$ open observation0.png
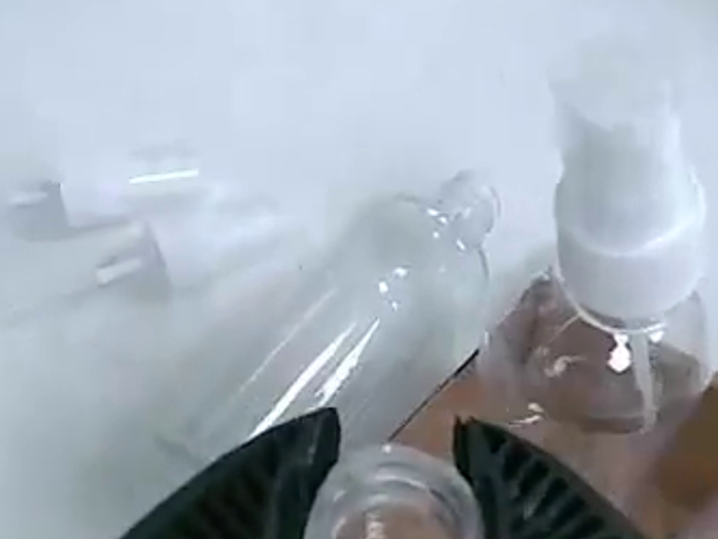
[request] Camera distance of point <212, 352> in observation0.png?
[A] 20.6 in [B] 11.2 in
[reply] B
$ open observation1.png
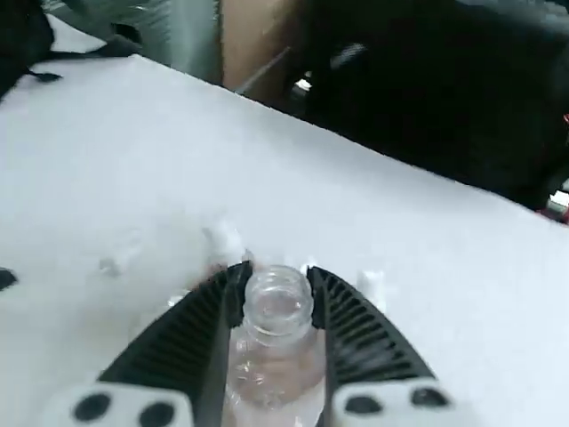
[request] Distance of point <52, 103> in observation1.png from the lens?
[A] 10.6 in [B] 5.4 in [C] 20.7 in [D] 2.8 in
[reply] C
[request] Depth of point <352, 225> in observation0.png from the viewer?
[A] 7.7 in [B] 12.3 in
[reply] B
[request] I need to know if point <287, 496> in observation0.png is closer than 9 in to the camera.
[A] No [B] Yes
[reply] B
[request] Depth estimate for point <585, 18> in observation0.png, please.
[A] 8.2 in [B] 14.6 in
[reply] B
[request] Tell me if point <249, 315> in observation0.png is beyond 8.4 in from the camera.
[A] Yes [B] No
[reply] A
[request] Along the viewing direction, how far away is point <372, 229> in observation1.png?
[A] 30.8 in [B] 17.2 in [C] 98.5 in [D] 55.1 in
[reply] B
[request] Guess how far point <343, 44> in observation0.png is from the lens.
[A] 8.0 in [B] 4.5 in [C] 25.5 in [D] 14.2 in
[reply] D
